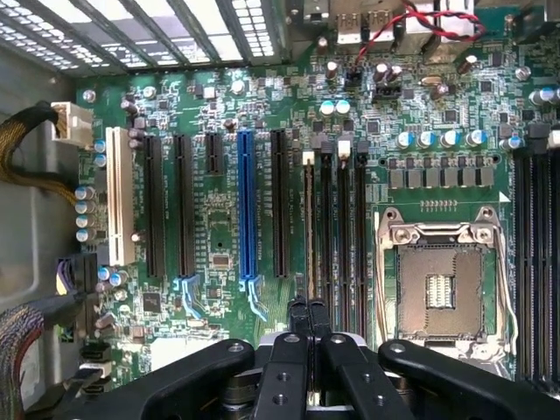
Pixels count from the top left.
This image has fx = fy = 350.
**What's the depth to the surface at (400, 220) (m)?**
Approx. 0.207 m

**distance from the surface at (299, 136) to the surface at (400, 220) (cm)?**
Approx. 8.0 cm

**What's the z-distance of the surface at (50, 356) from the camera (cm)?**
Approx. 21.5 cm

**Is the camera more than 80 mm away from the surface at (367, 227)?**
Yes

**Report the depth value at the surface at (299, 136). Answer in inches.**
Approx. 8.4 in

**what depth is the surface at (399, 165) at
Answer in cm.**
Approx. 20.8 cm

